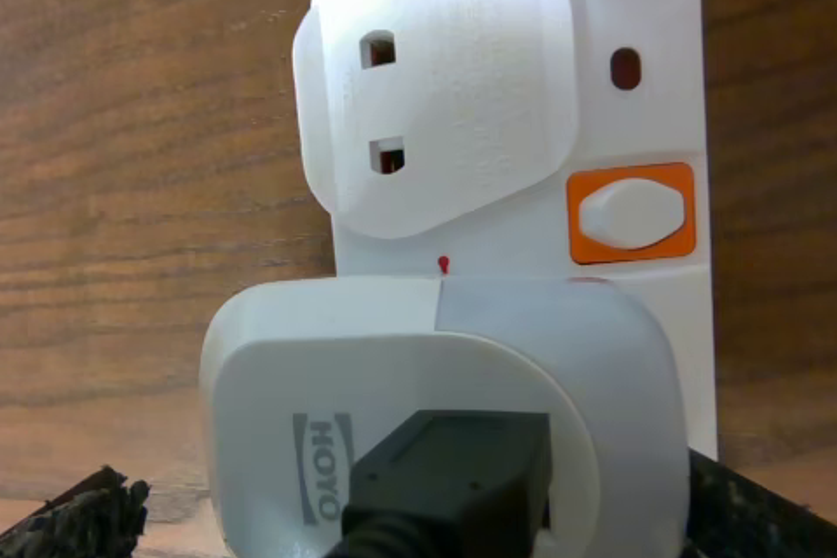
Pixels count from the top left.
<question>How far is the white adapter at 499,102 displaced sideways from the gripper fingers?</question>
<answer>2.3 cm right</answer>
<question>How much does the wrist need to advance for the fingertips to be even with the white adapter at 499,102?</question>
<answer>2.5 cm</answer>
<question>Gripper-frame vertical error to the white adapter at 499,102?</question>
<answer>6.2 cm up</answer>
